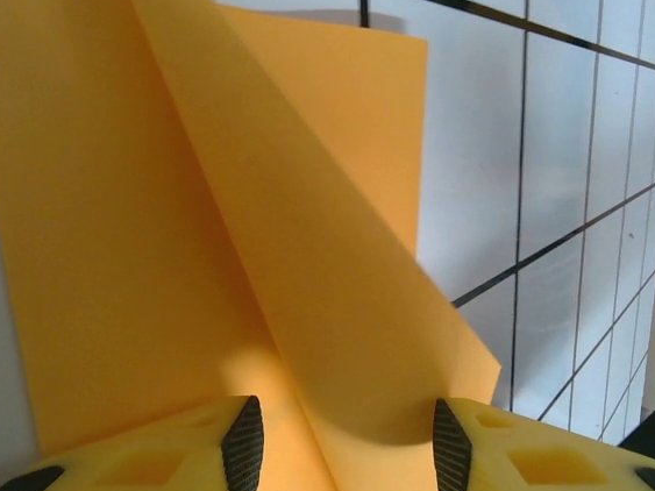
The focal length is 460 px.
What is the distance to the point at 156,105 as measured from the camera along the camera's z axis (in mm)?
79

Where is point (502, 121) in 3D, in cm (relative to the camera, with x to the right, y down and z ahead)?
(6.7, -4.7, 17.4)

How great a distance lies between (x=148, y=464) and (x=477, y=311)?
13.9 centimetres

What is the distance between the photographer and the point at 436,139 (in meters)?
0.144

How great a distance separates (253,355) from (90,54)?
0.064 metres

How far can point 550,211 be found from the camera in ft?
0.740

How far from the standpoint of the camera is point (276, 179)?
80mm

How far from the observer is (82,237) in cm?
7.4

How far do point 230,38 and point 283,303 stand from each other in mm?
46

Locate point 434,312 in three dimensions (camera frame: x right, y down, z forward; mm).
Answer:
(23, 14, 96)

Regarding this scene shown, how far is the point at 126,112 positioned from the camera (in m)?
0.076

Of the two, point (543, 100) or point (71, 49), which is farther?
point (543, 100)

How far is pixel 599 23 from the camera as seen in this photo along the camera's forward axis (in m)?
0.244

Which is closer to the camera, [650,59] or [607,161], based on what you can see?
[607,161]

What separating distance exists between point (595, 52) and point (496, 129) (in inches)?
4.99

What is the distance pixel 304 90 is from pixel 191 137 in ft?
0.106

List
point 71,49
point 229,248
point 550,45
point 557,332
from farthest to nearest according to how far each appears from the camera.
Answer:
1. point 557,332
2. point 550,45
3. point 229,248
4. point 71,49

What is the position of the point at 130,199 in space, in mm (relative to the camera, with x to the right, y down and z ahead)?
(-33, -8, 78)

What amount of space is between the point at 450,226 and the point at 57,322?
0.395 ft

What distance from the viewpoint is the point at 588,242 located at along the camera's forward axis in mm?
281

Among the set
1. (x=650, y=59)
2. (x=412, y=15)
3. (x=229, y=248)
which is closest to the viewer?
(x=229, y=248)

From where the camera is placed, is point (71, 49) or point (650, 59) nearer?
point (71, 49)

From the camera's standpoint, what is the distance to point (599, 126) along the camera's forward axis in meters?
0.268
